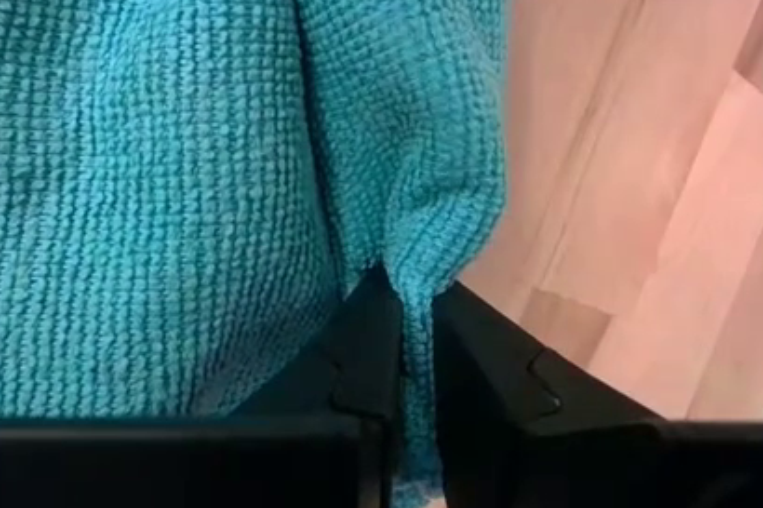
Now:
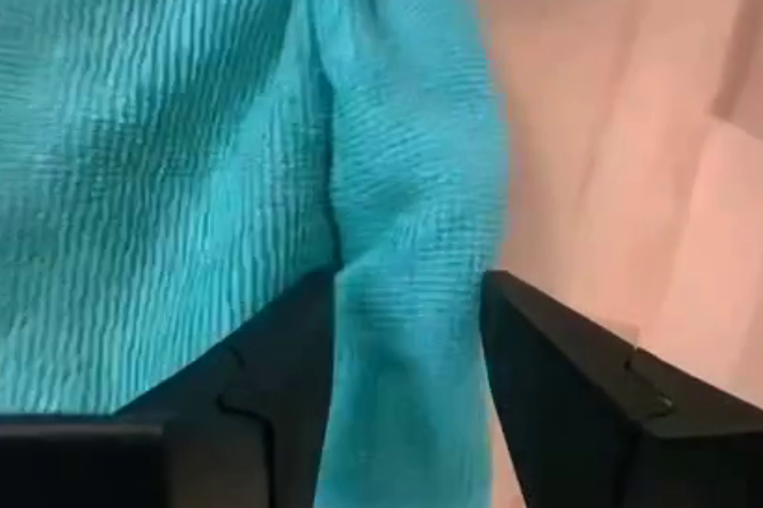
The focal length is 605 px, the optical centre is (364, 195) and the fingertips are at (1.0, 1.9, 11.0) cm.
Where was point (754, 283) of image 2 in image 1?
[740, 274]
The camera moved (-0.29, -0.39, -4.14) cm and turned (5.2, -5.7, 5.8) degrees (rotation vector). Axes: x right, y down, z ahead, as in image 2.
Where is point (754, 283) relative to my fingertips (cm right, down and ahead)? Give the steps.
Same point in image 1: (740, 274)
Lens distortion: small
Corrected for the turn = (740, 274) rotated by (-5.2, 5.7, -5.8) degrees = (845, 293)
Parallax in x = 845 - 754 = 91 px
Pixels from centre = 845 - 364 = 481 px
Depth = (focal length × move right - pixels from centre × move ahead) / parallax = (605 × (-0.29) - 481 × (-4.14)) / 91 = (-175.45 - (-1991.34)) / 91 = 1815.89 / 91 = 20.0 cm
Right of the camera ≈ 13.1 cm
Down from the camera ≈ 2.9 cm
From the fingertips = (right, down, depth) - fingertips = (13.1, 2.9, 20.0) - (1.0, 1.9, 11.0) = (12.1, 1.0, 9.0) cm
If I closed now, would that point be between the fingertips? no
